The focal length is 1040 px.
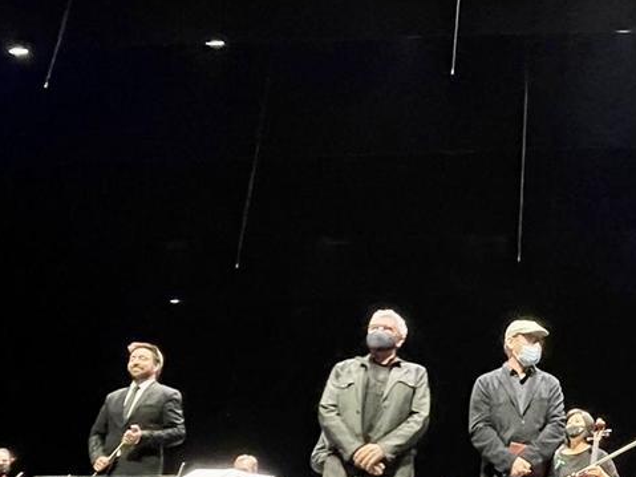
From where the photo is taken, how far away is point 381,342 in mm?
4558

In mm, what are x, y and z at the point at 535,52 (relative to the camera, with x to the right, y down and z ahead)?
(1704, -1463, 8000)

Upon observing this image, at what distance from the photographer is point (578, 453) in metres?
6.23

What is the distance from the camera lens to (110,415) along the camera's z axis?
570 cm

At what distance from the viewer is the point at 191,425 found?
11535mm

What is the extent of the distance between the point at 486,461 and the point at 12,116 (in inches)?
256

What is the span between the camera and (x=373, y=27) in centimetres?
799

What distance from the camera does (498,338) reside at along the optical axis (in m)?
10.9

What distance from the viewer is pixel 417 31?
313 inches

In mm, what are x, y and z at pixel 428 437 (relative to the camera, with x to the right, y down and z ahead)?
(1206, 2181, 11249)

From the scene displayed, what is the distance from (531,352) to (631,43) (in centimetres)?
407

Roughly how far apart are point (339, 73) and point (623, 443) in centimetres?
480

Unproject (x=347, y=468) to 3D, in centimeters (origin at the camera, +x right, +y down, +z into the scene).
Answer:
(13, 97, 440)

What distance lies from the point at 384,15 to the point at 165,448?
3.80 metres

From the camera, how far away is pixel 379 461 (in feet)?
14.1

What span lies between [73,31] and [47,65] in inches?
22.4

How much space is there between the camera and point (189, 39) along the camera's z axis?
8.34 meters
